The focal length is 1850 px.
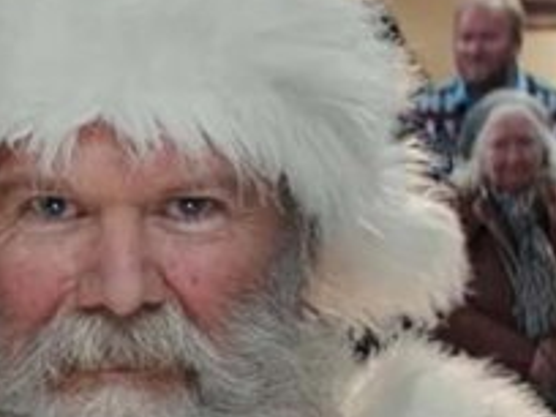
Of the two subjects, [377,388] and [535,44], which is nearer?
[377,388]

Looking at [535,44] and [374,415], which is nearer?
[374,415]

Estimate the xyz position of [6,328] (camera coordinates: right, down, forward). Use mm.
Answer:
(-191, 85, 1293)

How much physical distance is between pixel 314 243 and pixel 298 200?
6cm

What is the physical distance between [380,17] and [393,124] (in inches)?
3.4

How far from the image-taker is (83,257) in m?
1.25

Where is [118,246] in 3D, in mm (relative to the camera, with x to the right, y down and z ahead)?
(-107, 26, 1236)

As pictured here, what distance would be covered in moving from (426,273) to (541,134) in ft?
8.10

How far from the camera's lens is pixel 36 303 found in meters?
1.26

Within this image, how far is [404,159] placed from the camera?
144 centimetres

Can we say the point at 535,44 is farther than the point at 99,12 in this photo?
Yes

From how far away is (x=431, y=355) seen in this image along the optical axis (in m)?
1.43

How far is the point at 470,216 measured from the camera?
3.86 metres

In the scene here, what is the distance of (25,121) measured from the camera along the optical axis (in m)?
1.25

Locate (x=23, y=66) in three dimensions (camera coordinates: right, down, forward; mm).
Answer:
(-175, -98, 1265)

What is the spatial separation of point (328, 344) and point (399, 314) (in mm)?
78

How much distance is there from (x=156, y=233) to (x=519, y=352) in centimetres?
268

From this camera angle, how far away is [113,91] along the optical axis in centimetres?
124

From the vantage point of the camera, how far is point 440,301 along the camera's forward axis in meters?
1.48

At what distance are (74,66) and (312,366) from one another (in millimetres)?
290

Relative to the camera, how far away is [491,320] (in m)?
3.90
